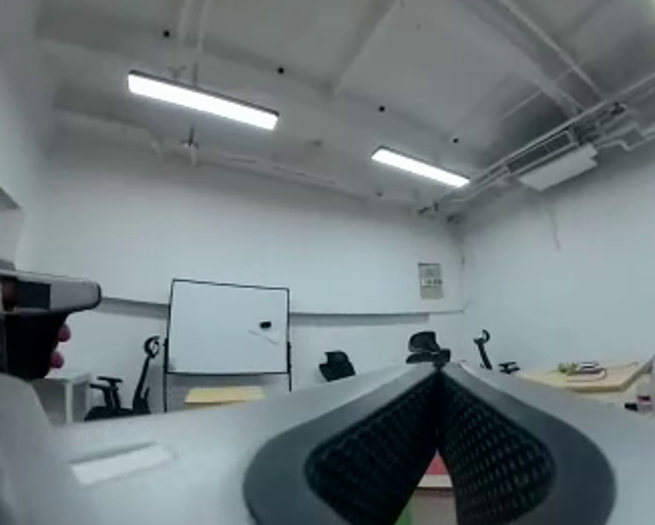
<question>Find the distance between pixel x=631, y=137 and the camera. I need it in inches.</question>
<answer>Approx. 73.2in</answer>
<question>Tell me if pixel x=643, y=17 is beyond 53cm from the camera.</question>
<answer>Yes</answer>
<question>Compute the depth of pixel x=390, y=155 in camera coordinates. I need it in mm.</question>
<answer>Approx. 2771mm</answer>
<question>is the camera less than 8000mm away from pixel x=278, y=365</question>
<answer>Yes</answer>
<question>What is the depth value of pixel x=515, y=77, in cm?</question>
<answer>Approx. 224.3cm</answer>
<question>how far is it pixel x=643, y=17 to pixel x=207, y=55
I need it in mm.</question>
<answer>Approx. 4067mm</answer>
